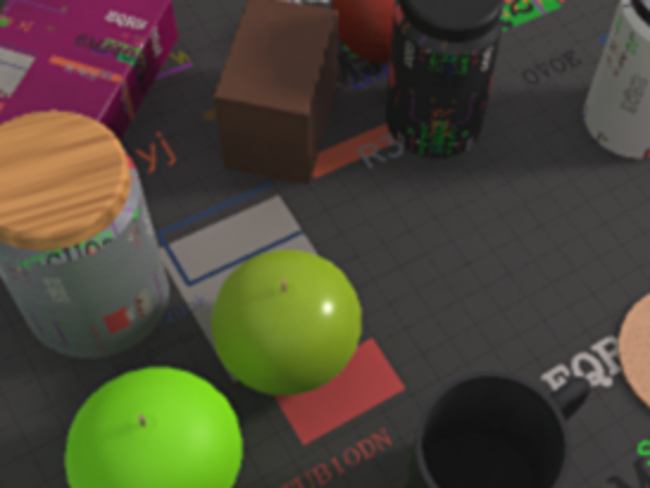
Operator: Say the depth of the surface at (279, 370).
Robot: around 55.4 centimetres
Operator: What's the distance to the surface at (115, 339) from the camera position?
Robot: around 59.8 centimetres
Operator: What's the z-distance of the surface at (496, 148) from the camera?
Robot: around 69.1 centimetres
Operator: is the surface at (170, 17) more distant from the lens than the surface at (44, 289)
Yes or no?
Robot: yes
